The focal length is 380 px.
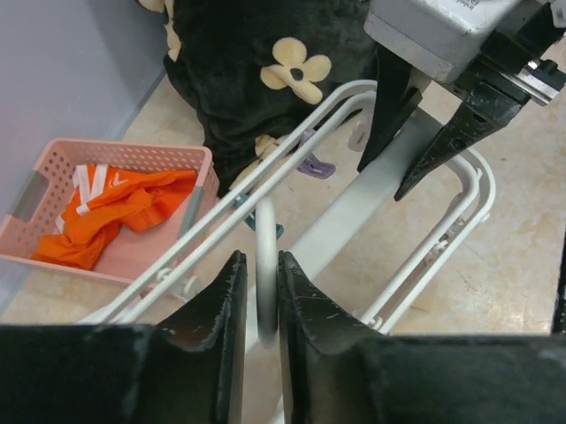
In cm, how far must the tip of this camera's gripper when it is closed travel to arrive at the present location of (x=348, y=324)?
7.2

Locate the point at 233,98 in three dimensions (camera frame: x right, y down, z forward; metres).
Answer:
(-0.072, -0.165, 0.550)

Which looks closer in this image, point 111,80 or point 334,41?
point 334,41

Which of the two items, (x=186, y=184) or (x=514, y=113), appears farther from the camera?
(x=186, y=184)

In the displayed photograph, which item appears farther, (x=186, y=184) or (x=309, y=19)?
(x=186, y=184)

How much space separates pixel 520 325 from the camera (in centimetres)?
45.7

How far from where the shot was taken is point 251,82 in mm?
535

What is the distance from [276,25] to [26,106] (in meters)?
0.392

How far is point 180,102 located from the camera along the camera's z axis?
2.340ft

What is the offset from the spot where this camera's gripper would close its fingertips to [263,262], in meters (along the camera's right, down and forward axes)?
(0.001, -0.002, -0.017)

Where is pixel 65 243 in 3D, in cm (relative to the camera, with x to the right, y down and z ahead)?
(-31.8, 4.6, 53.8)

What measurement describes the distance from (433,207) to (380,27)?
43.8 cm

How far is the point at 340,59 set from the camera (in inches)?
22.31

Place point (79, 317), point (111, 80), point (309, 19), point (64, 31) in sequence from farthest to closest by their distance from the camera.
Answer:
1. point (111, 80)
2. point (64, 31)
3. point (79, 317)
4. point (309, 19)

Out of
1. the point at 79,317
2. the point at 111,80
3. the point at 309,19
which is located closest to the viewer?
the point at 309,19

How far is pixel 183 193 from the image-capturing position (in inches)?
23.40

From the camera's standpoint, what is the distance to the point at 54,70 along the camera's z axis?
1.903 feet

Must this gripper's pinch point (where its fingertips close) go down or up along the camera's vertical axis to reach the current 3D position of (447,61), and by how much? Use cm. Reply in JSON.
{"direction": "up", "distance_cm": 7.1}

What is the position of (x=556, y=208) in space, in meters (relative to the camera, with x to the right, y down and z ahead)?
(0.356, -0.005, 0.513)

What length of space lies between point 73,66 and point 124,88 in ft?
0.379

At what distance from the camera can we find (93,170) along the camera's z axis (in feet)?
2.046

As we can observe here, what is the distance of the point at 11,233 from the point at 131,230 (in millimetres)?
179

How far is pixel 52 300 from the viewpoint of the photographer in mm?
559

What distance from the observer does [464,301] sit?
0.478 metres

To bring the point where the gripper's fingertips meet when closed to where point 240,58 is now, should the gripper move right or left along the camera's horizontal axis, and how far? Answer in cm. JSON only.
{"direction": "left", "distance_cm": 5.0}

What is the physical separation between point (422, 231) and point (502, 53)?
0.390 m

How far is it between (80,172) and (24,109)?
12.3 centimetres
